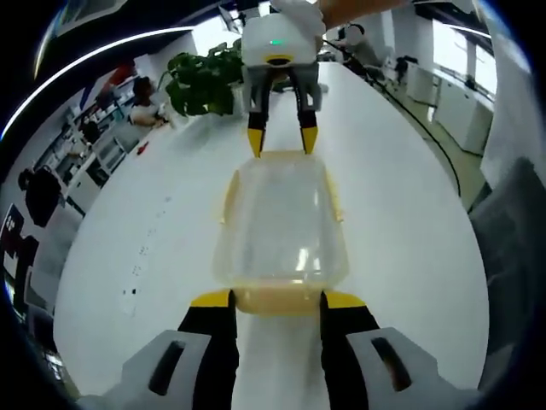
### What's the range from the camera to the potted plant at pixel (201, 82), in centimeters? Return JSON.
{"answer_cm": 37.6}

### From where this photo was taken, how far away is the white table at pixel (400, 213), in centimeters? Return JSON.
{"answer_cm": 22.9}

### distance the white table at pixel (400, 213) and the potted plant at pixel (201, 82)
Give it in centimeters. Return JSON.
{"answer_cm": 54.3}

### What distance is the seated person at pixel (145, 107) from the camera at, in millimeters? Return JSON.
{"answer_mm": 1003}

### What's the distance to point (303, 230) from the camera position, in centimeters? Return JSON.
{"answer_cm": 20.1}

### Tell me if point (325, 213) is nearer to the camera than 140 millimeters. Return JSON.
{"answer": false}

